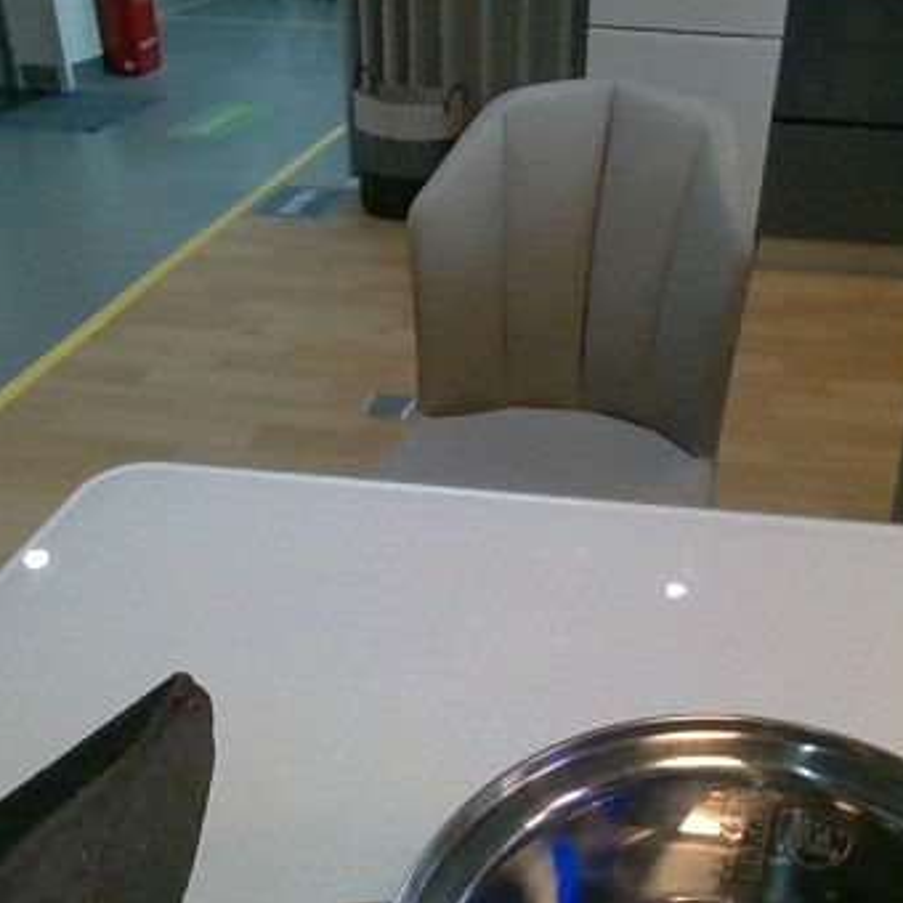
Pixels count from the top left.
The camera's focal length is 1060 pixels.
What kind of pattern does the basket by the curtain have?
It has broad horizontal bands, going from a light top to darker tones at the bottom.
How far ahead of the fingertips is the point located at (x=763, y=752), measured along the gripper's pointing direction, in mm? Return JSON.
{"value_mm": 221}
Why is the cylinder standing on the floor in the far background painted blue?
The cylinder in the background is actually red, not blue.
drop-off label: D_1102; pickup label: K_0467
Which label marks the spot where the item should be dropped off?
D_1102
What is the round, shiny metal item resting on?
A glossy white table
